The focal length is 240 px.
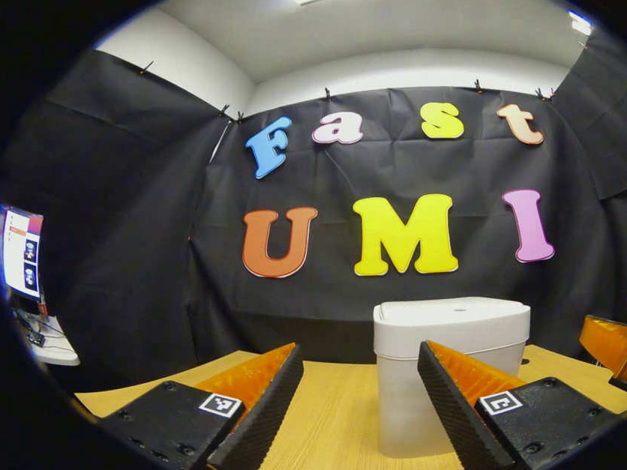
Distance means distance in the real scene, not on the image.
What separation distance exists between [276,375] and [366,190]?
76.2cm

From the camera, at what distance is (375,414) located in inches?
13.23

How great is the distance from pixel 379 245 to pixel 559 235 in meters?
0.660

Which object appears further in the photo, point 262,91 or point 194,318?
point 262,91

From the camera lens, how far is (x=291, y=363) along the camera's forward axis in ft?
0.395

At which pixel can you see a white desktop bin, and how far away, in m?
[406, 399], 0.178 m

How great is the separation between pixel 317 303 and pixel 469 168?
2.482 feet

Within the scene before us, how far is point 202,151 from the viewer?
98.3cm

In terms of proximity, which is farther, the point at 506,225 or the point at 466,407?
the point at 506,225

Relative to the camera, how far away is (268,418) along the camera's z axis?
7.4 cm

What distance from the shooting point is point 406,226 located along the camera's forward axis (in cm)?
71.6

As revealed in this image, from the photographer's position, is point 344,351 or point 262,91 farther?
point 262,91

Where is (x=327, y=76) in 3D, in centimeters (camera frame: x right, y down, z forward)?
(1.6, -106.2, 112.4)

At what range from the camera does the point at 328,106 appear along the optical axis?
966mm

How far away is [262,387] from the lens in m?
0.090

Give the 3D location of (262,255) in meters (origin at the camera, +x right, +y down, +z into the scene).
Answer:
(-0.187, 0.083, 0.848)

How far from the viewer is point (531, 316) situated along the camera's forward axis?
49.0 cm

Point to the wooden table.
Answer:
[331, 428]

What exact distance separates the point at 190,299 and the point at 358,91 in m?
1.254
